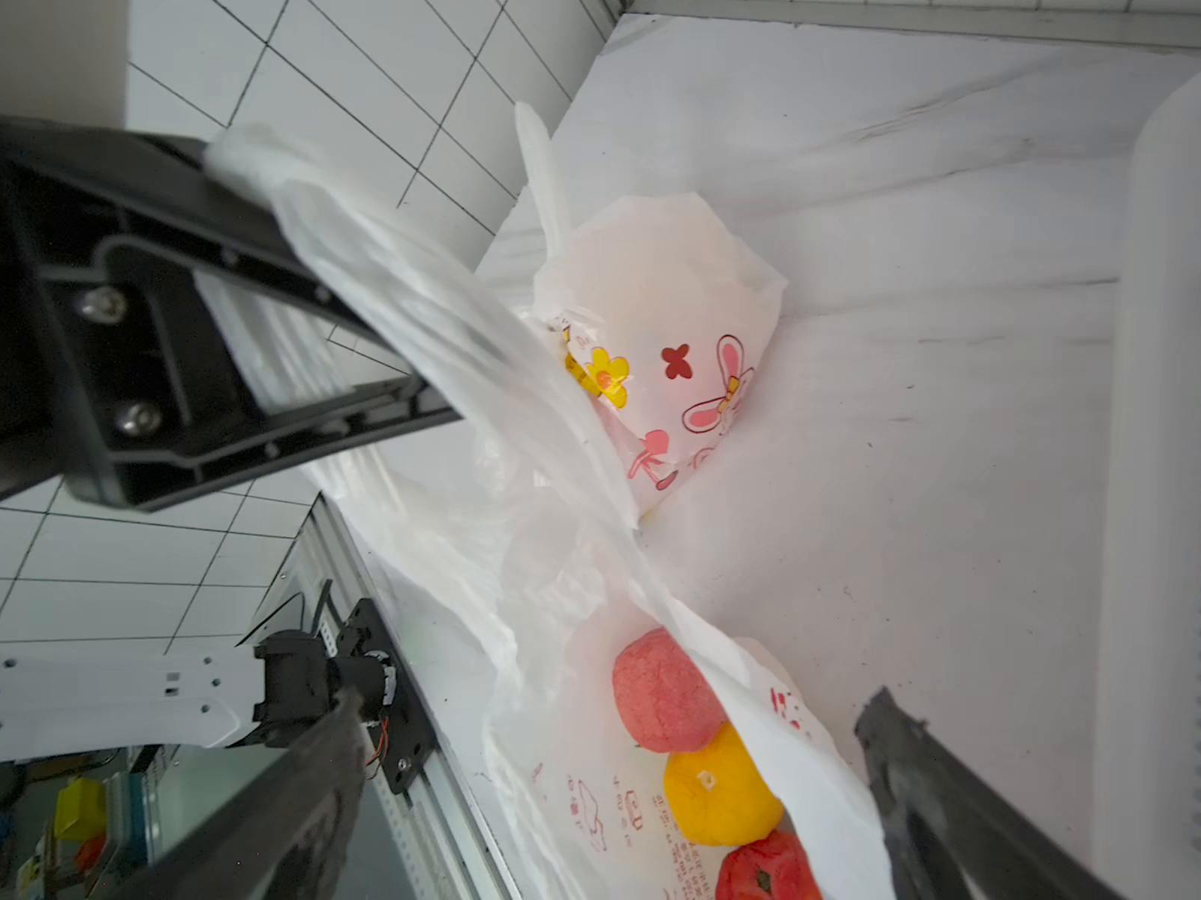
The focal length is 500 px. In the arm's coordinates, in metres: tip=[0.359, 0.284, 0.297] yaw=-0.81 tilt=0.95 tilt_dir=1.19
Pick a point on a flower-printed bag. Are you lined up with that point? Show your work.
Flower-printed bag: pixel (657, 298)
Spot straight below the gripper: (830, 685)
Error right in the image ≈ -0.059 m
Error up in the image ≈ 0.218 m
Image right, in the arm's axes = (cos(yaw), sin(yaw)) = (cos(-0.81), sin(-0.81)) = (0.689, -0.724)
Image up, in the arm's axes = (-sin(yaw), cos(yaw)) = (0.724, 0.689)
Move = error right · image right + error up · image up = -0.059 · (0.689, -0.724) + 0.218 · (0.724, 0.689) = (0.117, 0.193) m
Goal = tip + move = (0.359, 0.284) + (0.117, 0.193) = (0.476, 0.477) m
Length of the move = √(0.117² + 0.193²) = 0.226 m
Lined up (within 0.02 m)? 0.226 ≥ 0.02, so no
